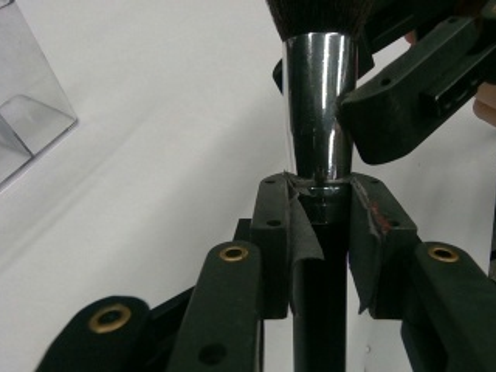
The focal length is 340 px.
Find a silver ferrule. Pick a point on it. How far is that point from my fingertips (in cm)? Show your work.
Where the fingertips would meet: at (314, 208), depth ≈ 11.4 cm
Silver ferrule: at (318, 53), depth ≈ 8.0 cm
Ahead = object depth − fingertip depth = 8.0 − 11.4 = -3.4 cm
Right of the fingertips ≈ -0.2 cm
Down from the fingertips ≈ -3.9 cm
Distance = √(ahead² + right² + down²) = √((-3.4)² + (-0.2)² + (-3.9)²) = 5.2 cm
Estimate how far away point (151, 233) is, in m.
0.20
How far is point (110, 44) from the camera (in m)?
0.30
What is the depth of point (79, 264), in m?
0.19
